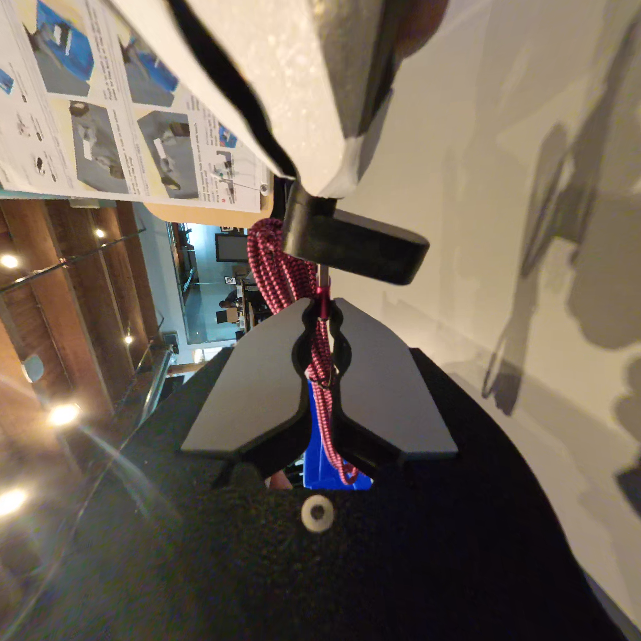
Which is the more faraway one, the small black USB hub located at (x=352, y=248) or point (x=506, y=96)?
Point (x=506, y=96)
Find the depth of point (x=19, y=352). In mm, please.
About 2826 millimetres
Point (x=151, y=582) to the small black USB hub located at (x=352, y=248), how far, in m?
About 0.103 metres
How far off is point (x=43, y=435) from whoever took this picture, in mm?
About 3169 millimetres
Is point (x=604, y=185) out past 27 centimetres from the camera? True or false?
False
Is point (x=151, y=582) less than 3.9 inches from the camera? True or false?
True
